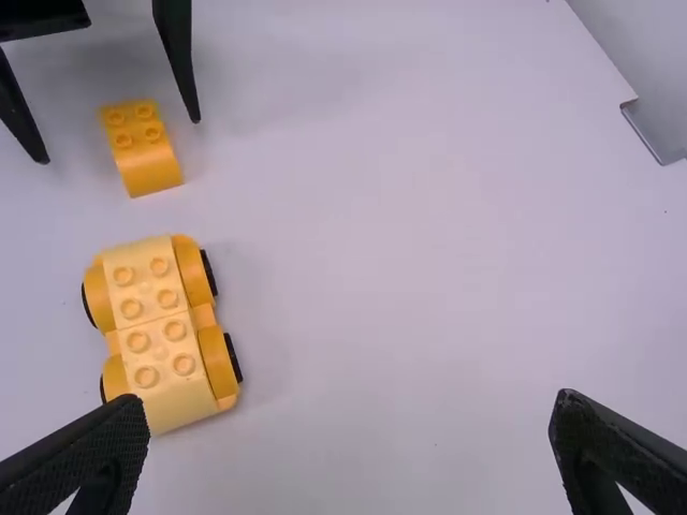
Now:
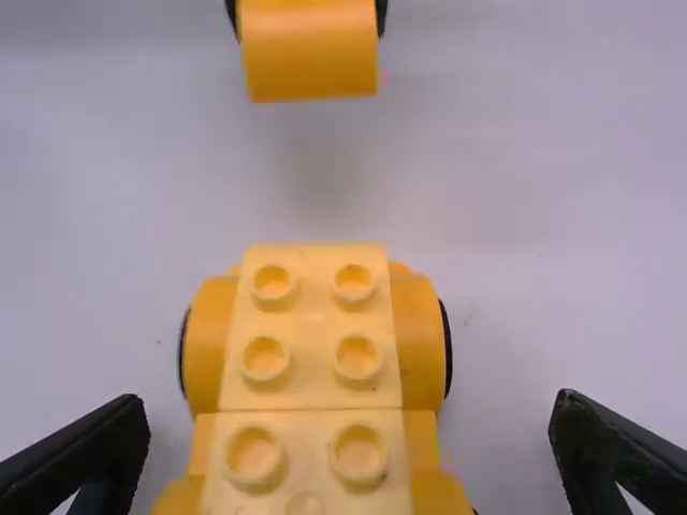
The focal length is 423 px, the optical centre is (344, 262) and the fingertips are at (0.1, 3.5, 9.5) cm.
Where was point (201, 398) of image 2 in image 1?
[105, 325]
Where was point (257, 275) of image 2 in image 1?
[113, 273]
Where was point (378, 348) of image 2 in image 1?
[174, 291]
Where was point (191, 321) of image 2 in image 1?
[87, 294]
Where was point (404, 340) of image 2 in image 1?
[187, 278]
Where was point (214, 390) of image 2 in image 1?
[111, 322]
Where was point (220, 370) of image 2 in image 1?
[112, 315]
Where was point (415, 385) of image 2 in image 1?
[196, 296]
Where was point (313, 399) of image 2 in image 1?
[153, 317]
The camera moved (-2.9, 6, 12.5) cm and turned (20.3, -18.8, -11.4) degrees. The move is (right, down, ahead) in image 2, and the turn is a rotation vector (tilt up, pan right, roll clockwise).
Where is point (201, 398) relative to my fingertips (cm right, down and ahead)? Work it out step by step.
Match in image 1: (105, 325)
Lens distortion: small
With the camera's turn undone = (105, 325) rotated by (-20.3, 18.8, 11.4) degrees = (229, 438)
Shift in y = 438 - 398 = 40 px
Pixels from centre = 438 - 262 = 176 px
Depth = (focal length × move down - pixels from centre × move ahead) / shift = (423 × 6 - 176 × 12.5) / 40 = (2538 - 2200) / 40 = 338 / 40 = 8.4 cm
Right of the camera = (x - centre x) × depth / focal length = (201 - 344) × 8.4 / 423 = -2.8 cm
Down from the camera = (y - centre y) × depth / focal length = (398 - 262) × 8.4 / 423 = 2.7 cm
Offset = (right, down, depth) - fingertips = (-2.8, 2.7, 8.4) - (0.1, 3.5, 9.5) = (-2.9, -0.8, -1.1) cm
Is that point where the fingertips would close? maybe
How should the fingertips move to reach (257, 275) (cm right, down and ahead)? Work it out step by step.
Match in image 1: (113, 273)
Lens distortion: small
With the camera's turn undone = (113, 273) rotated by (-20.3, 18.8, 11.4) degrees = (251, 389)
Shift in y = 389 - 275 = 114 px
Pixels from centre = 389 - 262 = 127 px
Depth = (focal length × move down - pixels from centre × move ahead) / shift = (423 × 6 - 127 × 12.5) / 114 = (2538 - 1587.5) / 114 = 950.5 / 114 = 8.3 cm
Right of the camera = (x - centre x) × depth / focal length = (257 - 344) × 8.3 / 423 = -1.7 cm
Down from the camera = (y - centre y) × depth / focal length = (275 - 262) × 8.3 / 423 = 0.3 cm
Offset = (right, down, depth) - fingertips = (-1.7, 0.3, 8.3) - (0.1, 3.5, 9.5) = (-1.8, -3.2, -1.2) cm
Is that point where the fingertips would close? no
